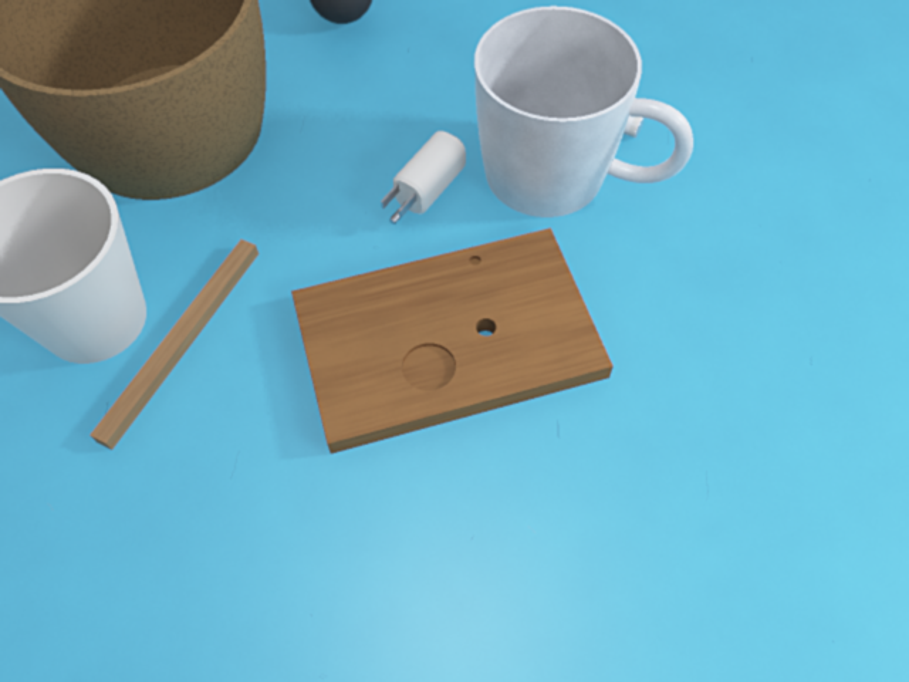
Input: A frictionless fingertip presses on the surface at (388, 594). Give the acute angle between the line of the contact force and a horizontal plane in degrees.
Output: About 90 deg.
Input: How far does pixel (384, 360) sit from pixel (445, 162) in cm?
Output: About 13.5 centimeters.
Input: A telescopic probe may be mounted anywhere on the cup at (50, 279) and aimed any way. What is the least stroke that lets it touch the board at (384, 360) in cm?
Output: About 8.2 centimeters.
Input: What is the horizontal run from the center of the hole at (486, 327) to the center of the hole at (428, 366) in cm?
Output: About 3.9 centimeters.
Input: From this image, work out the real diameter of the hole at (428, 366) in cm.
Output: About 2.9 centimeters.
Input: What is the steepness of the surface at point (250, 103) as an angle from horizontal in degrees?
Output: About 80 deg.
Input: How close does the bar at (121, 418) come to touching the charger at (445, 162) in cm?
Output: About 7.7 centimeters.
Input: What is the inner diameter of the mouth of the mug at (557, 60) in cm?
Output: About 8.7 centimeters.
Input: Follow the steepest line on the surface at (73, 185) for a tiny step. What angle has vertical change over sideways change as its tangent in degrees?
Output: About 81 deg.
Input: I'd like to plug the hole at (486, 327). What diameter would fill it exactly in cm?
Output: About 1.1 centimeters.
